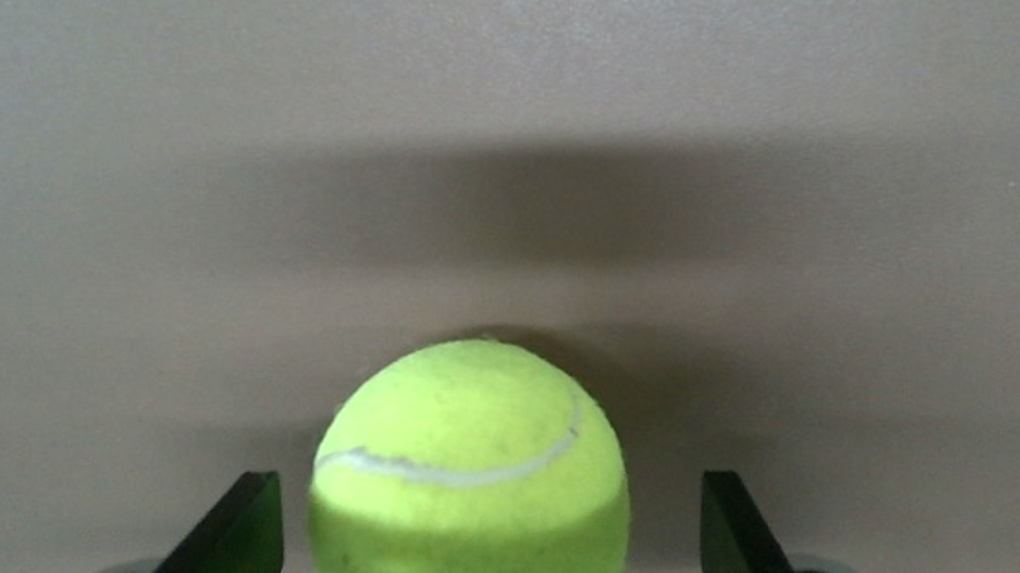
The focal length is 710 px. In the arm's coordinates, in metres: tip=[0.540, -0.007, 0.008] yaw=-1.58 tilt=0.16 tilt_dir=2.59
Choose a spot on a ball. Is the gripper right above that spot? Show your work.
Ball: pixel (471, 494)
Where the gripper would land: (493, 484)
Gap right in the picture ≈ 0.002 m
Gap up in the picture ≈ 0.020 m
Picture right, in the arm's axes = (cos(yaw), sin(yaw)) = (cos(-1.58), sin(-1.58)) = (-0.009, -1.000)
Picture up, in the arm's axes = (-sin(yaw), cos(yaw)) = (1.000, -0.009)
Move = gap right * picture right + gap up * picture up = 0.002 * (-0.009, -1.000) + 0.020 * (1.000, -0.009) = (0.020, -0.002) m
New position = tip + move = (0.540, -0.007) + (0.020, -0.002) = (0.560, -0.009) m
Length of the move = sqrt(0.020^2 + (-0.002)^2) = 0.02010 m
Lined up (within 0.02 m)? 0.02010 >= 0.02, so no
